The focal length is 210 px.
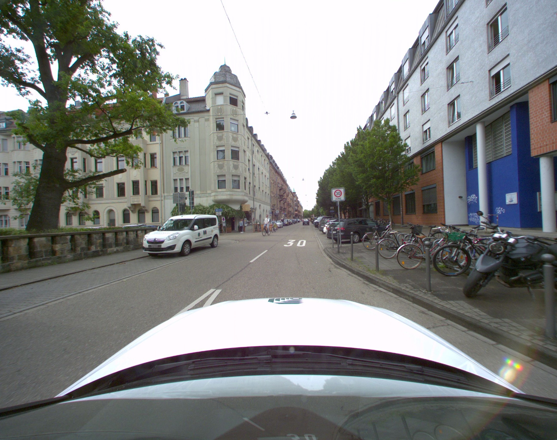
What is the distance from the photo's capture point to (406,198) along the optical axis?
77.5 ft

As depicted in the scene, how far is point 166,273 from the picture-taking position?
6303 millimetres

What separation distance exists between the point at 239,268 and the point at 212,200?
71.6ft

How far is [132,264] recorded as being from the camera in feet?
25.1

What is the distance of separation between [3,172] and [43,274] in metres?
43.0

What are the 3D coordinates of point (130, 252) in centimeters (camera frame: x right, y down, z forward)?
(-739, 164, 1014)

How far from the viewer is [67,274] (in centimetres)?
619

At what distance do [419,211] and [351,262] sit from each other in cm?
1827

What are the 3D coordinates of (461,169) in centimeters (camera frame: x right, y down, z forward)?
(1443, -389, 1679)

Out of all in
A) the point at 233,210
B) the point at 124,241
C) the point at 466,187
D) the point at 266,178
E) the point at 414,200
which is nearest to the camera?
the point at 124,241

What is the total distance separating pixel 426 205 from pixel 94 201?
41.2 meters

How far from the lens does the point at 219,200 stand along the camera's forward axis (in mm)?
26154

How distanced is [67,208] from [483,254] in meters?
20.0

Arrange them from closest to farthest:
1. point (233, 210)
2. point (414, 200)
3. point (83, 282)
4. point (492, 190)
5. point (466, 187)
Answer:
point (83, 282) < point (492, 190) < point (466, 187) < point (414, 200) < point (233, 210)

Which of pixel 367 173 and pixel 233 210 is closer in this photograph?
pixel 367 173

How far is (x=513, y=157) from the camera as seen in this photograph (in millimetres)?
11489

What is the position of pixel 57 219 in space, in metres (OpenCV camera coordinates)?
(-12.19, 0.05, 11.29)

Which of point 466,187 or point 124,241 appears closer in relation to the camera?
point 124,241

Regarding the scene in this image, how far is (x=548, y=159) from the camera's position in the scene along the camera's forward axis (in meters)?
9.79

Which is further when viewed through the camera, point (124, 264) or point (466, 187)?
point (466, 187)

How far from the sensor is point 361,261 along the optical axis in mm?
6694

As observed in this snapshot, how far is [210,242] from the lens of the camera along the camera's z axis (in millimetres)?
11411

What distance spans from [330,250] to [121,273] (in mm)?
7705
